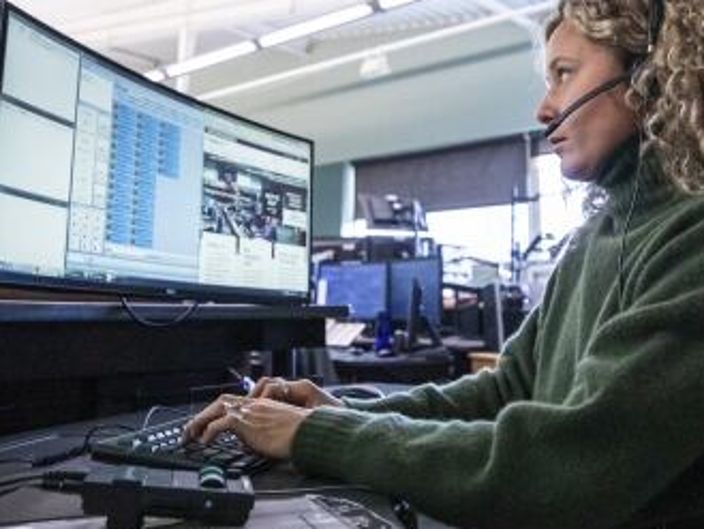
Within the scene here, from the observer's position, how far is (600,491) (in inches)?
24.1

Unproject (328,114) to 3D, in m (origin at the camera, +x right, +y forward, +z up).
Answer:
(-0.22, 7.79, 1.59)

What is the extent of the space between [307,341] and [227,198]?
41 centimetres

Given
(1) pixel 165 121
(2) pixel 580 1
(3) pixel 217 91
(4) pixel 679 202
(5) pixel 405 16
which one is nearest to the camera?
(4) pixel 679 202

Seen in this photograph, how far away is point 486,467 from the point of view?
0.65m

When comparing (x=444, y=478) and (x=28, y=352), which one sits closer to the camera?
(x=444, y=478)

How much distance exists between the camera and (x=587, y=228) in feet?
3.68

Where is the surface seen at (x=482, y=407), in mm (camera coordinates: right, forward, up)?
(202, 1139, -214)

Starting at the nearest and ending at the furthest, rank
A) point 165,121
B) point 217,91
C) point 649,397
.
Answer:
point 649,397
point 165,121
point 217,91

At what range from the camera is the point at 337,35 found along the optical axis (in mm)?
7051

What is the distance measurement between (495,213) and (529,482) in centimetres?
627

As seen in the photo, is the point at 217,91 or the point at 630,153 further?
the point at 217,91

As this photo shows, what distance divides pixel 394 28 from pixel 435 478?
6.28m

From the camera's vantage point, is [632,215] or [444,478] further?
[632,215]

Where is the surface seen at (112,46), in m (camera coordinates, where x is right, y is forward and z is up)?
(-2.07, 6.65, 1.93)

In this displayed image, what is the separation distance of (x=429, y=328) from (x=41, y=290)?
2.35m

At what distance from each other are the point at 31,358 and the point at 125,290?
174 mm

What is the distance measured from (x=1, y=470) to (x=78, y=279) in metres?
0.35

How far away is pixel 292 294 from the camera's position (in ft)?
5.36

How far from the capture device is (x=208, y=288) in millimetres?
1429

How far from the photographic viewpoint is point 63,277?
1.16 meters

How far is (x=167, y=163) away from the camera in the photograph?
1337mm

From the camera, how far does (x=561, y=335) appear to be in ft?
3.47
